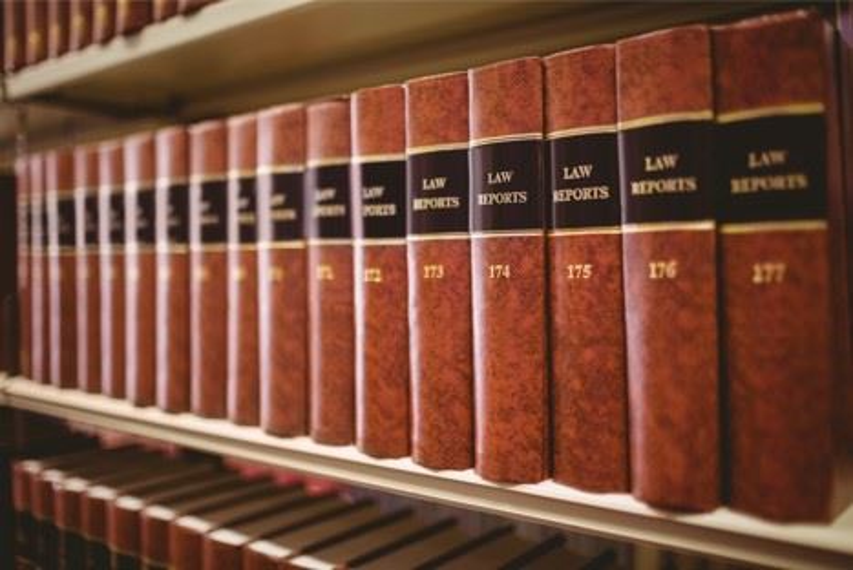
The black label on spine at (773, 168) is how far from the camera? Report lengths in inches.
18.7 in
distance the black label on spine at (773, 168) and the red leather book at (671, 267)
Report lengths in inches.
2.7 in
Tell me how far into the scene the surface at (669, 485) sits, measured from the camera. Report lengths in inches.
19.5 in
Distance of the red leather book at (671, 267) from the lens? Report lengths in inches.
19.5 in
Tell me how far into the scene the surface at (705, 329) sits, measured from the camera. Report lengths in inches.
19.3 in
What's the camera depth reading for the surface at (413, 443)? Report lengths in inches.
23.4 in
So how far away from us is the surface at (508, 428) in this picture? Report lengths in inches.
21.6 in
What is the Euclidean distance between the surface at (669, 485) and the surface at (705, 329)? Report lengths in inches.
3.2 in
